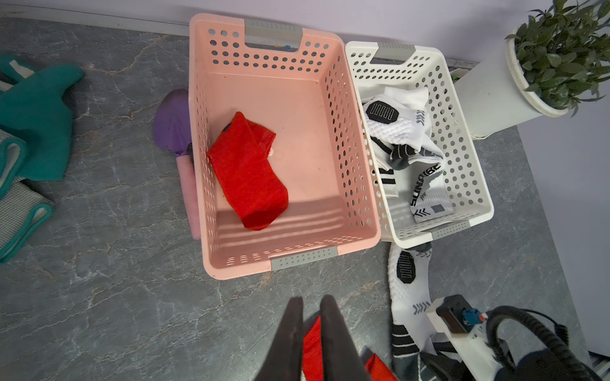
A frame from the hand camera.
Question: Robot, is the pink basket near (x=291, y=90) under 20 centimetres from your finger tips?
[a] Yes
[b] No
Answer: [b]

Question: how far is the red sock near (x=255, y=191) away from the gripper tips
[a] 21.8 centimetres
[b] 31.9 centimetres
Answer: [a]

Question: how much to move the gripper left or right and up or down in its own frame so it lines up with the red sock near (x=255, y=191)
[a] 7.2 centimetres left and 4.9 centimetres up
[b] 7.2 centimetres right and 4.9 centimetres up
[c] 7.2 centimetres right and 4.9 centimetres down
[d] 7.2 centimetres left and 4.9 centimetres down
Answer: [d]

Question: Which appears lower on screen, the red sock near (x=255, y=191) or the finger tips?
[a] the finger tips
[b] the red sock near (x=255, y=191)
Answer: [a]

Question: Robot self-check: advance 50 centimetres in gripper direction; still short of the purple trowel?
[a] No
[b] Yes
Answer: [a]

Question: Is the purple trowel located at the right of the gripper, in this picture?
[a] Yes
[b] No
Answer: [b]

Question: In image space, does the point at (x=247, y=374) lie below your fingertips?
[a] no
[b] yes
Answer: [b]

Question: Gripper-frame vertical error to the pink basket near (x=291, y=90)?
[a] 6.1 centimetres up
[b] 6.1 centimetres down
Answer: [a]

